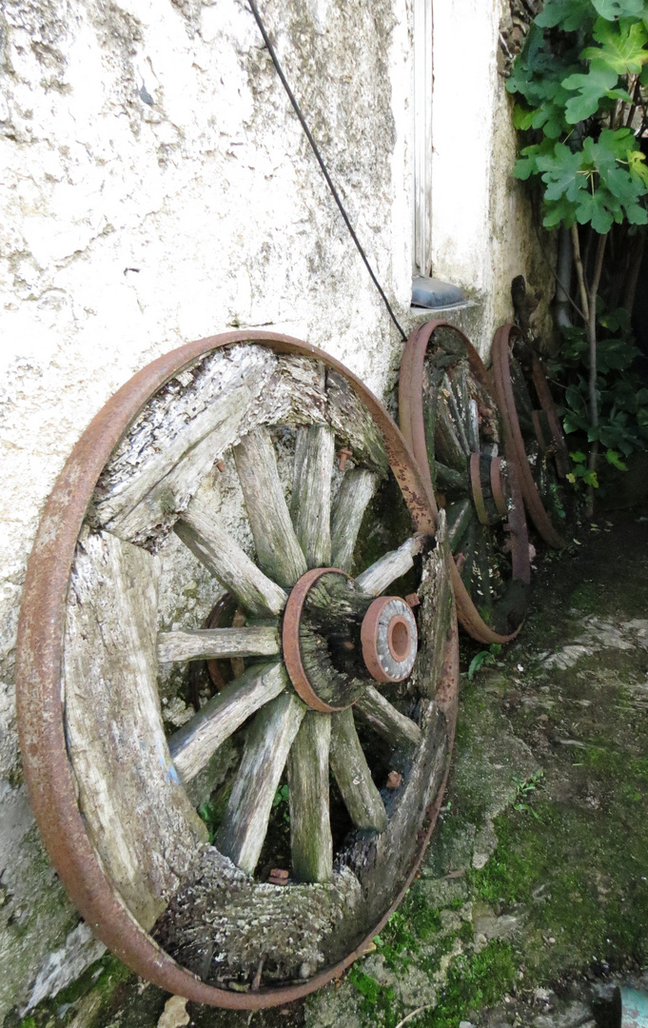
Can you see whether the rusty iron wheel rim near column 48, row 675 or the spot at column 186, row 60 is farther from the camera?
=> spot at column 186, row 60
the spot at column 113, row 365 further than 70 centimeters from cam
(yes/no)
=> yes
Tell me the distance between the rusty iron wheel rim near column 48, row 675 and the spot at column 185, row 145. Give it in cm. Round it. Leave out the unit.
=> 108
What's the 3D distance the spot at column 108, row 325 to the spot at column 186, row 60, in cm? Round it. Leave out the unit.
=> 57
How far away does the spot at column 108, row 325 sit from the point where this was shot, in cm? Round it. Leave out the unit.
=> 149
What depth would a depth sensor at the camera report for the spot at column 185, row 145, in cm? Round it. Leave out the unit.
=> 160
